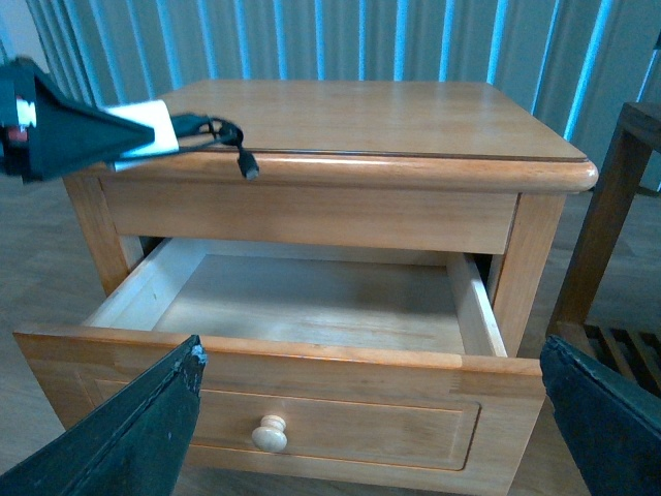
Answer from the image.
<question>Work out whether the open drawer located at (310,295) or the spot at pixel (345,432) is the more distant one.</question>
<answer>the open drawer located at (310,295)</answer>
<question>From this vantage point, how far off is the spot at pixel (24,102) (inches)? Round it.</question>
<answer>approximately 8 inches</answer>
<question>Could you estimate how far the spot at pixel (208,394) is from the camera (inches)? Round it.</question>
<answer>approximately 12 inches</answer>
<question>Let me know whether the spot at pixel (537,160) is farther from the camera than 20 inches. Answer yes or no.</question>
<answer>no</answer>
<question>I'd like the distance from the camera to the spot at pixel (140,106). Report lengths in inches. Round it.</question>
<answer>approximately 10 inches</answer>
